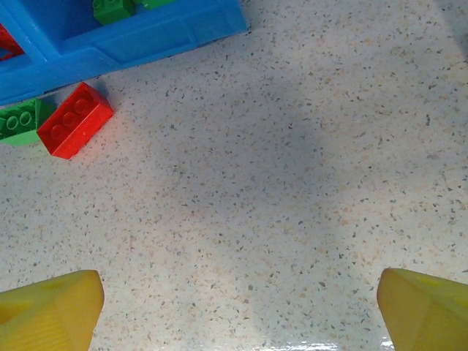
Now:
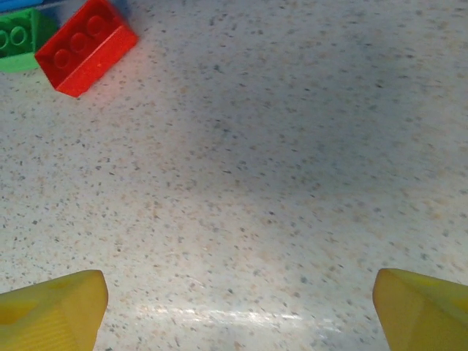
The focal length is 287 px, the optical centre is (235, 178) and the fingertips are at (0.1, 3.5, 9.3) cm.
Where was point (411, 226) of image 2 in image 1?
[327, 232]
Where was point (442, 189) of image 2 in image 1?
[346, 200]
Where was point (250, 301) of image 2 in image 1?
[210, 311]
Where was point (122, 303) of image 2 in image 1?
[106, 327]
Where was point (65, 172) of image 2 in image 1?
[60, 219]
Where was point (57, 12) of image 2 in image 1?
[55, 98]
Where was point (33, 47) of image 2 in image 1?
[36, 125]
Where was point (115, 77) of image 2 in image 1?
[98, 141]
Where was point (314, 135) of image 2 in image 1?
[247, 169]
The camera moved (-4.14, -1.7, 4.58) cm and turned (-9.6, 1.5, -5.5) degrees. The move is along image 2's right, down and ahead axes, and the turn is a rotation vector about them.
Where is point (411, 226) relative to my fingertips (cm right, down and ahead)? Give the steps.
Match in image 1: (327, 232)
Lens distortion: small
Without the rotation = (327, 232) rotated by (9.6, -1.5, 5.5) degrees = (314, 191)
Shift in x = 314 - 411 = -97 px
Pixels from centre = 314 - 235 = 79 px
Depth = (focal length × move right - pixels from centre × move ahead) / shift = (287 × (-4.14) - 79 × 4.58) / (-97) = (-1188.18 - 361.82) / (-97) = -1550 / (-97) = 16.0 cm
Right of the camera = (x - centre x) × depth / focal length = (411 - 235) × 16.0 / 287 = 9.8 cm
Down from the camera = (y - centre y) × depth / focal length = (226 - 178) × 16.0 / 287 = 2.7 cm
From the fingertips = (right, down, depth) - fingertips = (9.8, 2.7, 16.0) - (0.1, 3.5, 9.3) = (9.7, -0.8, 6.7) cm
Is that point where the fingertips would close? no
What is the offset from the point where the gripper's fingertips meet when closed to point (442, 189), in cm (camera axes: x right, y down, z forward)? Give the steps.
Match in image 1: (346, 200)
Lens distortion: small
Without the rotation = (346, 200) rotated by (9.6, -1.5, 5.5) degrees = (337, 162)
Shift in x = 337 - 442 = -105 px
Pixels from centre = 337 - 235 = 102 px
Depth = (focal length × move right - pixels from centre × move ahead) / shift = (287 × (-4.14) - 102 × 4.58) / (-105) = (-1188.18 - 467.16) / (-105) = -1655.34 / (-105) = 15.8 cm
Right of the camera ≈ 11.6 cm
Down from the camera ≈ 0.6 cm
From the fingertips = (right, down, depth) - fingertips = (11.6, 0.6, 15.8) - (0.1, 3.5, 9.3) = (11.5, -2.9, 6.5) cm
Is that point where the fingertips would close? no
